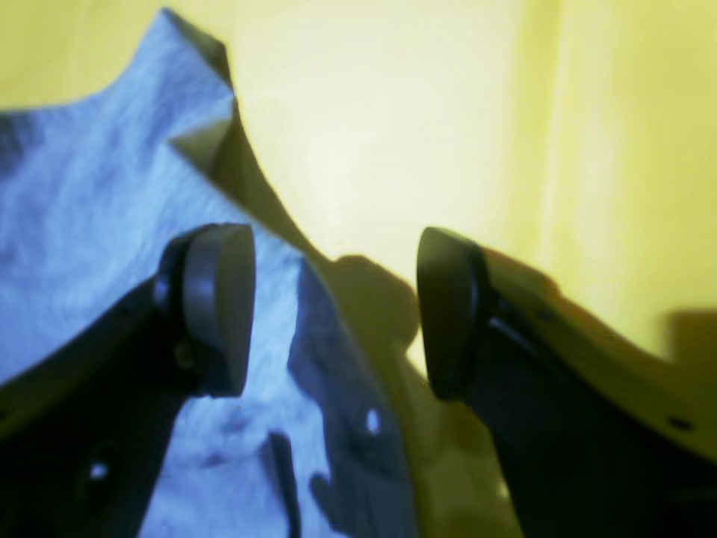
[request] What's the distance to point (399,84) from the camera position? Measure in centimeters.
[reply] 15.4
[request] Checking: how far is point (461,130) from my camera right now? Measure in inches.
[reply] 5.7
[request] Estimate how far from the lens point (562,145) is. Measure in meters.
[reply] 0.132
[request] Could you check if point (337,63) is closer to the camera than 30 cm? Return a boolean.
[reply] true
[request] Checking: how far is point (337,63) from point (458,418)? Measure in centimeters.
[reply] 14.0
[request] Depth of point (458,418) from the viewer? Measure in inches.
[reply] 5.2
